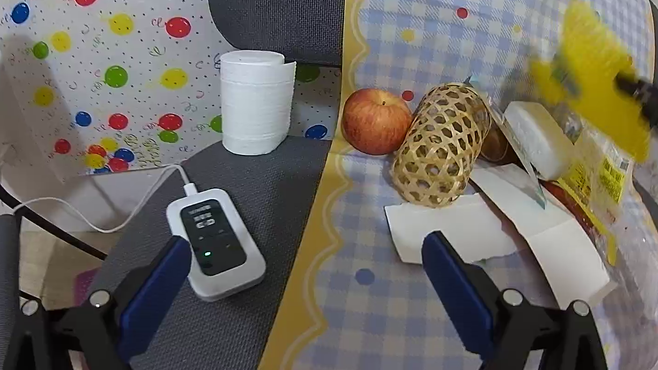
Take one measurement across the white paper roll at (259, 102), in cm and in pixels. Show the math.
Physical size ~ 7.5 cm
Edge pixels: (221, 102), (291, 102)
Apparent size = 291 - 221 = 70 px
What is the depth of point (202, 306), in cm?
18.1
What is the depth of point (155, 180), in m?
0.592
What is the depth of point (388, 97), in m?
0.313
